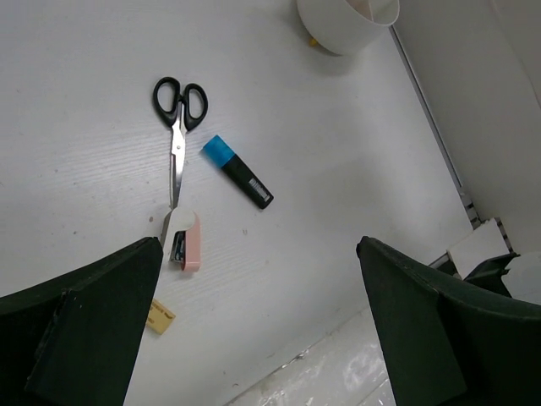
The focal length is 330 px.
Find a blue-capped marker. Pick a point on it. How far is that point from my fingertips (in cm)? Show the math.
Where the fingertips would meet: pixel (259, 243), depth ≈ 14.9 cm
Blue-capped marker: pixel (216, 150), depth ≈ 38.7 cm
Forward = object depth - fingertip depth = 38.7 - 14.9 = 23.8 cm
Right of the fingertips ≈ -6.0 cm
Down from the fingertips ≈ -8.4 cm
Total distance = sqrt(forward^2 + right^2 + down^2) = sqrt(23.8^2 + (-6.0)^2 + (-8.4)^2) = 25.9 cm
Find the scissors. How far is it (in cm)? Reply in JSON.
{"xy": [179, 118], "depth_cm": 38.3}
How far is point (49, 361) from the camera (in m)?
0.076
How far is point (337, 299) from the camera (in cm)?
44.0
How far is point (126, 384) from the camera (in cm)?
11.5
